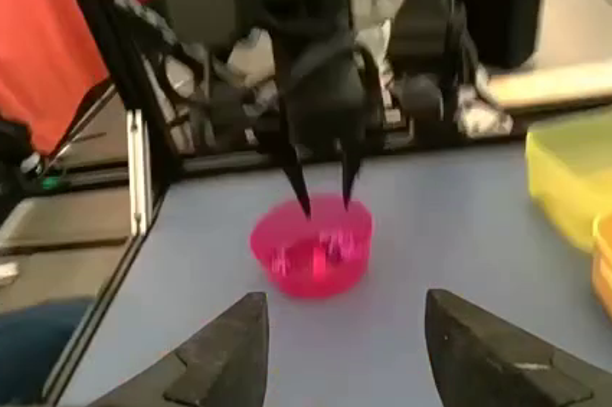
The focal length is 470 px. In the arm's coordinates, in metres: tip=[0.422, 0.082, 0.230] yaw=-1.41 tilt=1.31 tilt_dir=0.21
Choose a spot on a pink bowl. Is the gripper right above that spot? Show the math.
Pink bowl: pixel (310, 250)
Going straight down, the gripper lands: below the picture
Error right in the picture ≈ -0.041 m
Error up in the picture ≈ 0.301 m
Picture right, in the arm's axes = (cos(yaw), sin(yaw)) = (cos(-1.41), sin(-1.41)) = (0.160, -0.987)
Picture up, in the arm's axes = (-sin(yaw), cos(yaw)) = (0.987, 0.160)
Move = error right * picture right + error up * picture up = -0.041 * (0.160, -0.987) + 0.301 * (0.987, 0.160) = (0.291, 0.089) m
Goal = tip + move = (0.422, 0.082) + (0.291, 0.089) = (0.713, 0.171) m
Distance to move = sqrt(0.291^2 + 0.089^2) = 0.304 m
Lined up (within 0.02 m)? 0.304 >= 0.02, so no
